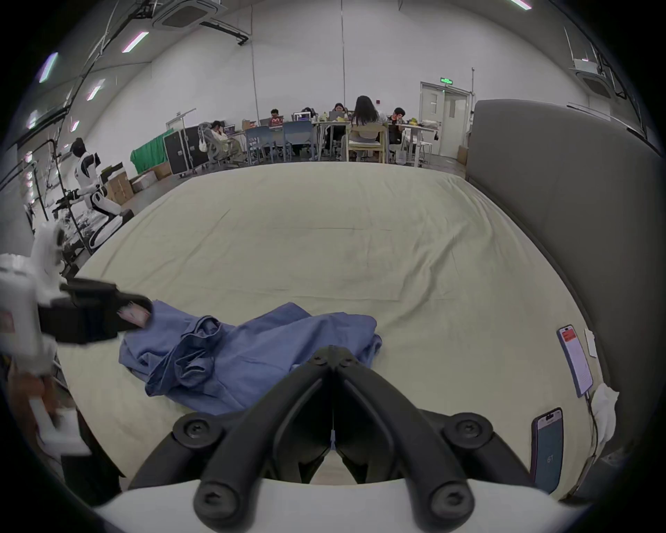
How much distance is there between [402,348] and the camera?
0.821 ft

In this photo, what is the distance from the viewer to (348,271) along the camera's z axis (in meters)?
0.37

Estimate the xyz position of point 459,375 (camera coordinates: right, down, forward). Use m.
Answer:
(0.174, 0.149, 0.209)

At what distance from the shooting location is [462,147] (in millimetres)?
4142

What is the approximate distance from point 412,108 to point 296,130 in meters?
3.91

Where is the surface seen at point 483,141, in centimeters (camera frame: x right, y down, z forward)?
(78.2, -65.0, 69.0)

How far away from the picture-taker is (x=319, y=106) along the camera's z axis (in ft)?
14.07

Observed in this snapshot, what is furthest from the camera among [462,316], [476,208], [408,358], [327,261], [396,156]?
[396,156]

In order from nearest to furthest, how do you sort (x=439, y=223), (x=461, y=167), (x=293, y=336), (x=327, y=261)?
(x=293, y=336) → (x=327, y=261) → (x=439, y=223) → (x=461, y=167)

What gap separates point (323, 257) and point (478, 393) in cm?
36.4

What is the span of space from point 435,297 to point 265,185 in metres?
0.80

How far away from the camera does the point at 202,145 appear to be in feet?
9.01

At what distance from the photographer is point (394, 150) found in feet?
11.17

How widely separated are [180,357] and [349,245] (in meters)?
0.37

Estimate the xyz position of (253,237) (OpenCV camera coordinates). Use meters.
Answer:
(-0.203, -0.076, 0.475)

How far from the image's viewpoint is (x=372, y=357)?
0.19m

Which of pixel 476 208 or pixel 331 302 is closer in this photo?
pixel 331 302

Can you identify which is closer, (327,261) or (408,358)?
(408,358)

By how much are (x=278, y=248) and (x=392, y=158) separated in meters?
3.72

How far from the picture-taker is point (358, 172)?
89.5 centimetres

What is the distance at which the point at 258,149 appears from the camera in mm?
3421

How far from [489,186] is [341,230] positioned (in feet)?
2.74

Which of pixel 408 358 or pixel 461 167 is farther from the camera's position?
pixel 461 167
